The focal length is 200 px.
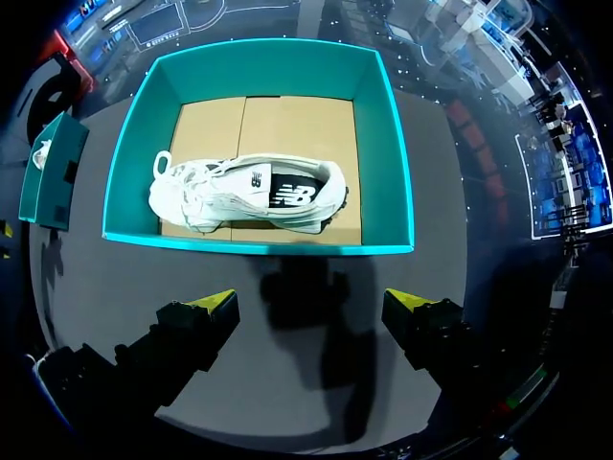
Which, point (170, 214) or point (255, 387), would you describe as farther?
point (255, 387)

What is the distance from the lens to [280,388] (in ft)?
0.916

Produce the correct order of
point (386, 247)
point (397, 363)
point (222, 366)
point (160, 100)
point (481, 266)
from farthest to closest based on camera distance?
point (481, 266) > point (397, 363) > point (222, 366) > point (160, 100) > point (386, 247)

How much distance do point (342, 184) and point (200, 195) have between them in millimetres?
163

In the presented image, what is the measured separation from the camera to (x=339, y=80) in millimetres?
295

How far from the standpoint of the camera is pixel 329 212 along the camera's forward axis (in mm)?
236

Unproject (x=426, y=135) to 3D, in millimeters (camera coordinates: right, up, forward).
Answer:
(265, 196, 382)

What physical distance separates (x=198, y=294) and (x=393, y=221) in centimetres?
31.5

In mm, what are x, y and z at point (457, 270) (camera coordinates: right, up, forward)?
(321, -109, 353)

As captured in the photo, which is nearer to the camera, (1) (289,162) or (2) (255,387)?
(1) (289,162)

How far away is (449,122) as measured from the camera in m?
0.404

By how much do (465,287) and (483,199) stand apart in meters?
0.233

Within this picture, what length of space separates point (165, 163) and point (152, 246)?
15.3cm

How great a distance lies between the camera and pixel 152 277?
276 mm

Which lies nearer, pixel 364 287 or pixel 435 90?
pixel 364 287

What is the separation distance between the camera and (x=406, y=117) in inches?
14.98

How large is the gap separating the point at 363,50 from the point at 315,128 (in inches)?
6.58

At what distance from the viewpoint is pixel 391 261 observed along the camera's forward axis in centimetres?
33.4

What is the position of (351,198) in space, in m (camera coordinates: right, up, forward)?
(0.068, 0.037, 0.332)

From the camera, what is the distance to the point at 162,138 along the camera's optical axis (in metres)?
0.270

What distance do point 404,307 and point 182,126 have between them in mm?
434

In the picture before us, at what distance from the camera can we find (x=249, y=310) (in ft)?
0.966

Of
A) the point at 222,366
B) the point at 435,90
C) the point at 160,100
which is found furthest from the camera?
the point at 435,90
